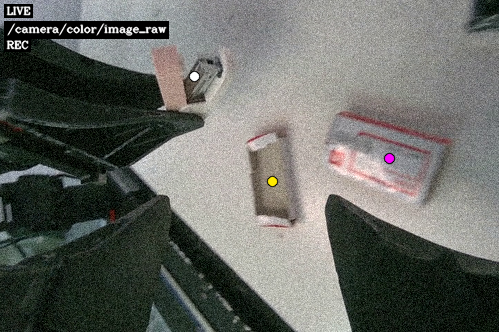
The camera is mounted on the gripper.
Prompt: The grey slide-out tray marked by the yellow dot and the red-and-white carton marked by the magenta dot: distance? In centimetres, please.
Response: 10.5

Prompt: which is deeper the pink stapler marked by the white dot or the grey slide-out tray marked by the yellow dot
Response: grey slide-out tray

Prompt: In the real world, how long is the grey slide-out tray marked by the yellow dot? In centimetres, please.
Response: 7.7

